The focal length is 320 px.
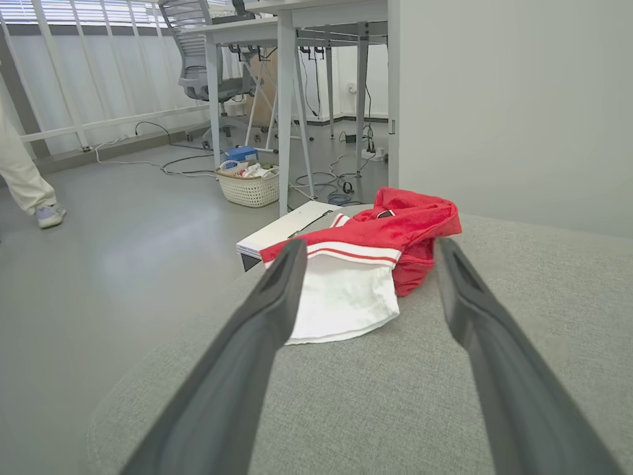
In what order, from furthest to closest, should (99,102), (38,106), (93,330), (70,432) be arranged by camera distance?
(99,102)
(38,106)
(93,330)
(70,432)

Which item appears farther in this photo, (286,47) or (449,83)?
(286,47)

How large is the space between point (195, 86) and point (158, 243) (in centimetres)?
167.8

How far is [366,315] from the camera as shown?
299 millimetres

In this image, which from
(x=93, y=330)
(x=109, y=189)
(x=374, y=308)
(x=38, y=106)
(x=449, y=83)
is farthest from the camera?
(x=38, y=106)

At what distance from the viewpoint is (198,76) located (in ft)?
8.483

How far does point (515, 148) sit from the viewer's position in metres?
0.619

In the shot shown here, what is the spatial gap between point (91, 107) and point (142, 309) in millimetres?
2338

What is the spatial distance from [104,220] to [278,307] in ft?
6.295

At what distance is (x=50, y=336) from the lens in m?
0.991

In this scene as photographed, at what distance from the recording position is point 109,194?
81.00 inches

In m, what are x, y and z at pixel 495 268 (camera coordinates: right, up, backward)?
(0.208, -0.036, -0.352)

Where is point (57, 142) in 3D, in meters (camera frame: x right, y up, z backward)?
(-1.927, 0.715, -2.560)

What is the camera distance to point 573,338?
25.4cm

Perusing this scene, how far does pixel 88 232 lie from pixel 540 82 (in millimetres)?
1819

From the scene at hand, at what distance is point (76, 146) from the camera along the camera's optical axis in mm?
2659

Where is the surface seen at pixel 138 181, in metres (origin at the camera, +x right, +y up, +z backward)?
(-1.150, 0.366, -2.223)

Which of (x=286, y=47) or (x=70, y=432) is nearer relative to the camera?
(x=70, y=432)

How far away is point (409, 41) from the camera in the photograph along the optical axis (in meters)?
0.656

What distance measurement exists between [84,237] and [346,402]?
1.688 m

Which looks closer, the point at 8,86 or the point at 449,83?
the point at 449,83

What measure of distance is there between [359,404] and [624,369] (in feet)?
0.700

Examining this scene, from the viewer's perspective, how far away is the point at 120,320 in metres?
1.017
